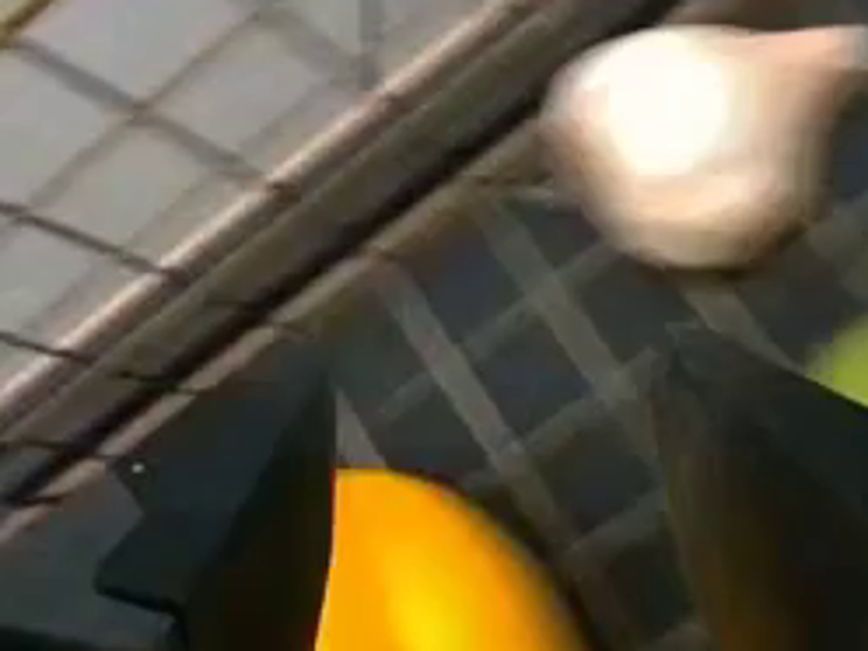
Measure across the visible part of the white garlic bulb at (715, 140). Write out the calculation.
True size ~ 4.9 cm
Edges: (715, 26), (715, 267)
Size in pixels = 267 - 26 = 241 px
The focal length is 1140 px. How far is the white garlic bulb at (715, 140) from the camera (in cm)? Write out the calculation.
Depth = focal length * true size / size in pixels = 1140 * 4.9 / 241 = 23.2 cm
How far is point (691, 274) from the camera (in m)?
0.244
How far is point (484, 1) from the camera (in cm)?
25.1
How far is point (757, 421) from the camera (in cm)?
8.3
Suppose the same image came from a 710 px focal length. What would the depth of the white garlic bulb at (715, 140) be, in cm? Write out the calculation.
Depth = focal length * true size / size in pixels = 710 * 4.9 / 241 = 14.4 cm
